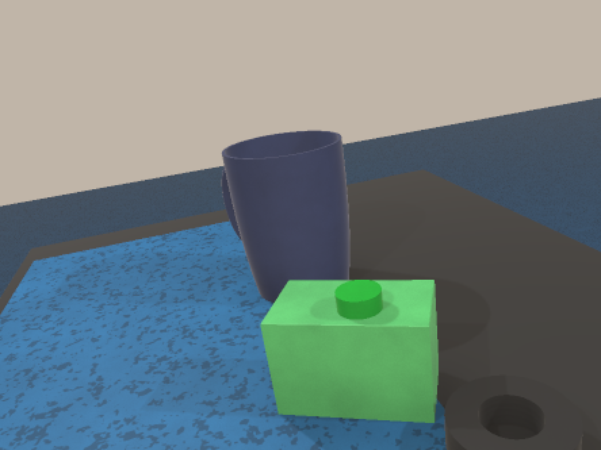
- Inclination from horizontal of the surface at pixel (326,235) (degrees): 87
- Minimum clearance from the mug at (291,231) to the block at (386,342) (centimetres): 7
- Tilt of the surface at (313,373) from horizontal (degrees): 90
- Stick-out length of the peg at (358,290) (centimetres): 1
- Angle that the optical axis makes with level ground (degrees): 20
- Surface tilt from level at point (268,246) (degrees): 86
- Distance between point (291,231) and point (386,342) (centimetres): 15
